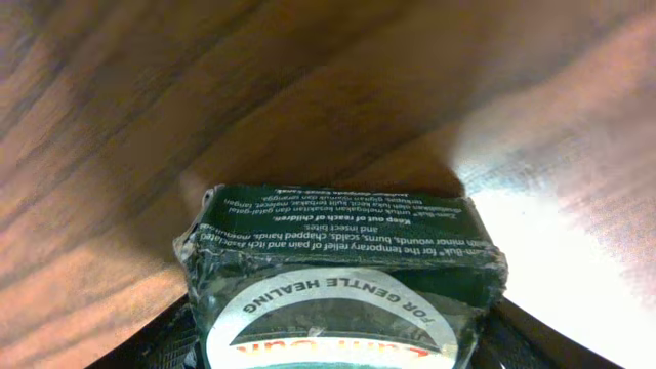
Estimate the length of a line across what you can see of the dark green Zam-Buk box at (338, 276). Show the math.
Actual size ≈ 6.3 cm
Edges: (188, 276), (506, 276)
Size in the image = 506 - 188 = 318 px
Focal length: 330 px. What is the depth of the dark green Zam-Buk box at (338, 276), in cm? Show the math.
Distance from the camera = focal length × actual size / size in the image = 330 × 6.3 / 318 = 6.5 cm
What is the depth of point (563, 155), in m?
0.076
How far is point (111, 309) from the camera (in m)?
0.107
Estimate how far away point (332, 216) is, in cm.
7.2
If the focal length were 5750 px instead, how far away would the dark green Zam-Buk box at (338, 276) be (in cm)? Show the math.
Distance from the camera = focal length × actual size / size in the image = 5750 × 6.3 / 318 = 113.9 cm
